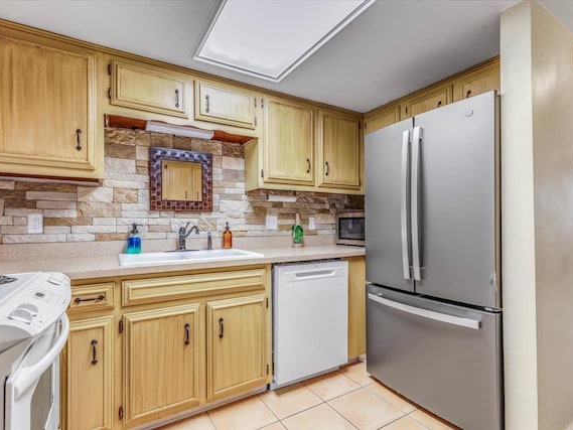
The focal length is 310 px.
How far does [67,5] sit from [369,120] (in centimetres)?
232

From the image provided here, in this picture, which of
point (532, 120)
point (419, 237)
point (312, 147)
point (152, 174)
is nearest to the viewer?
point (532, 120)

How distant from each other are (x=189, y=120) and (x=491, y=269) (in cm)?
192

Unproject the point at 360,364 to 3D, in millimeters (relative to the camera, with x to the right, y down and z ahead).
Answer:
(576, 1171, 2437)

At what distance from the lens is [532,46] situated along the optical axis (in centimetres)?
146

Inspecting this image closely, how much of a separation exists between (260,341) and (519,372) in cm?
134

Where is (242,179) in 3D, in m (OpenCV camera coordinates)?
(-0.37, -0.29, 2.55)

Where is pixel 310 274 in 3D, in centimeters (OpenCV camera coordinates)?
(16, 41, 213)

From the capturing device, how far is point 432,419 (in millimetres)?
1774

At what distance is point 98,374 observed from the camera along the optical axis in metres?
1.46

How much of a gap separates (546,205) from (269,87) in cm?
184

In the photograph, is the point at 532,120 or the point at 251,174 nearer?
the point at 532,120

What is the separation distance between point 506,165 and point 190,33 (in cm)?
174

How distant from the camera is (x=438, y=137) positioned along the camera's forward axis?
5.55ft

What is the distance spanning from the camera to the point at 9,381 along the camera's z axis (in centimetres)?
71

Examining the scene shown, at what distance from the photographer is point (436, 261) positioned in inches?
67.1

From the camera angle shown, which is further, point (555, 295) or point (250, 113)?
point (250, 113)

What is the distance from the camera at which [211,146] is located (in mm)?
2404

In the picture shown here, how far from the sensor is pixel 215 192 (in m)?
2.42

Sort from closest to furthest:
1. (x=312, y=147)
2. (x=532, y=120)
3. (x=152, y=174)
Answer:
(x=532, y=120) < (x=152, y=174) < (x=312, y=147)

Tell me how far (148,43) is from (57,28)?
44 centimetres

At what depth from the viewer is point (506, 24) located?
153 cm

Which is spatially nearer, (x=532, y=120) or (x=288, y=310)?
(x=532, y=120)
